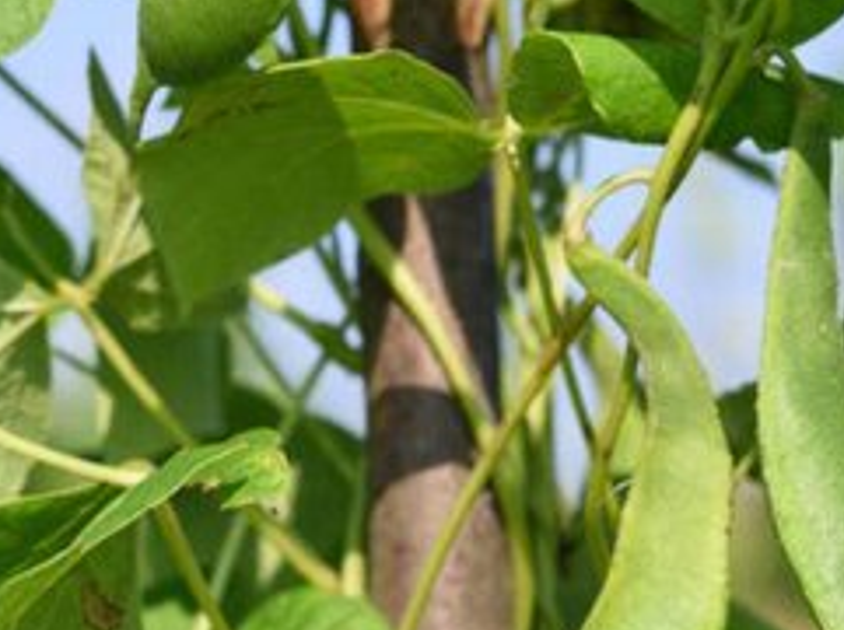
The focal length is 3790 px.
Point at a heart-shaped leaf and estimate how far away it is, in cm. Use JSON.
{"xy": [299, 159], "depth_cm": 55.6}
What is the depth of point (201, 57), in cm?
50.6
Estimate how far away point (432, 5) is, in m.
0.614
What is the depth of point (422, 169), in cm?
55.5
